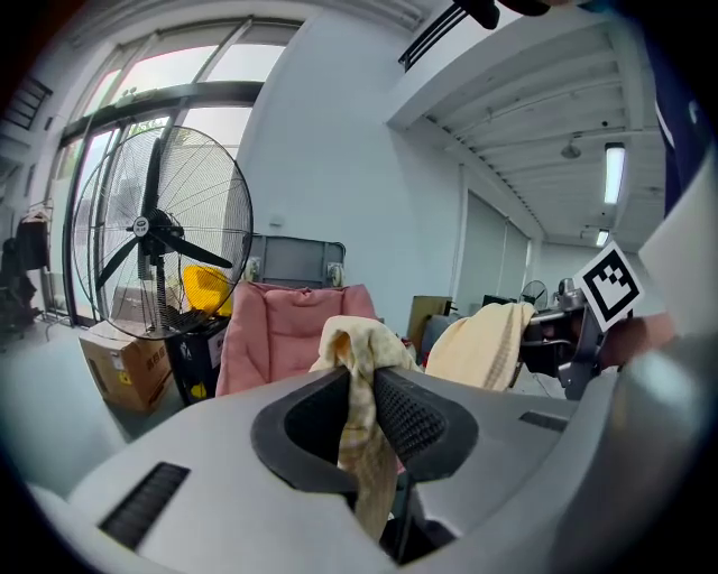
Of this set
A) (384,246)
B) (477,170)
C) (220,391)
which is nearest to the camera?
(220,391)

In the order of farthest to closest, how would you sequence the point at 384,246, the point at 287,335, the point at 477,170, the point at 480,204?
1. the point at 480,204
2. the point at 477,170
3. the point at 384,246
4. the point at 287,335

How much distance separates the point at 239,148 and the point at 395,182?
1.366m

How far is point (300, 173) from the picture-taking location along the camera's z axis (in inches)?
44.92

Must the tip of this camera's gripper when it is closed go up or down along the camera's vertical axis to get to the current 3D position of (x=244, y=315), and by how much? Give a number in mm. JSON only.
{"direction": "down", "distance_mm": 66}

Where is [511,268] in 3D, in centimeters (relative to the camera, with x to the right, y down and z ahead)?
(333.5, -38.1, 301.7)

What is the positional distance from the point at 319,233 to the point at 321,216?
136 millimetres

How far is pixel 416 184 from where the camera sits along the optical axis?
156.3cm

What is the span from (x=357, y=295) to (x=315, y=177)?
3.338 feet

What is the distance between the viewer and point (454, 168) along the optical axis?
1749 millimetres

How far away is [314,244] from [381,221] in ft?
2.296

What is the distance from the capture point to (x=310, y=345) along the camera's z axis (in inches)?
29.54

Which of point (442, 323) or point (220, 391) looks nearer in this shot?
point (220, 391)

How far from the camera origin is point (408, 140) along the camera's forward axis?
1.437 metres

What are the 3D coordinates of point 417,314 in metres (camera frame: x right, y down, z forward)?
(0.644, 0.319, 1.812)

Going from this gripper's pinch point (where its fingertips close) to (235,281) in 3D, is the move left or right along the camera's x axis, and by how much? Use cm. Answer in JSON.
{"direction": "left", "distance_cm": 48.4}

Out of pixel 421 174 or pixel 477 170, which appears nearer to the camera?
pixel 421 174

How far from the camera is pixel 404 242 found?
162.2 cm

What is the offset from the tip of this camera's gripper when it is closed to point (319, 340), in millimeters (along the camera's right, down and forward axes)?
(-201, 208, 669)

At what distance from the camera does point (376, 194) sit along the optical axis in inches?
55.78

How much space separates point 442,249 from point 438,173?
901 millimetres

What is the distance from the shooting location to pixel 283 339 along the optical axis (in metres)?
0.701

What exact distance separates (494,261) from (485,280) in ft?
1.496

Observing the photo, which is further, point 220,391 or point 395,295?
point 395,295

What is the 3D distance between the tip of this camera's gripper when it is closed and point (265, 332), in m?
0.696

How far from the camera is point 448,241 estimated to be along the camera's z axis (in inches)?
73.65

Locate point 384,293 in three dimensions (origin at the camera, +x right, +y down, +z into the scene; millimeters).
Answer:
(238, 72, 1628)
